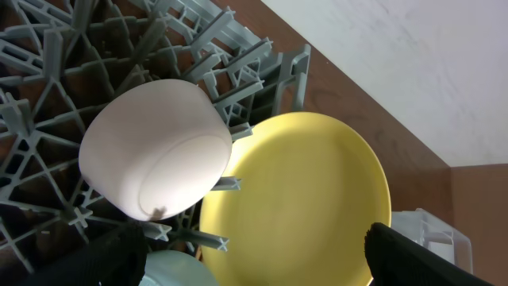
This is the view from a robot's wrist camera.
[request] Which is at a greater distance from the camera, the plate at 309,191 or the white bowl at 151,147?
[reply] The more distant is the plate.
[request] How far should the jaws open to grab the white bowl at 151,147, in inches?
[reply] Just about 4.0 in.
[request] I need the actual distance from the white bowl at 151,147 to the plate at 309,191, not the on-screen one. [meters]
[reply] It comes to 0.150 m.
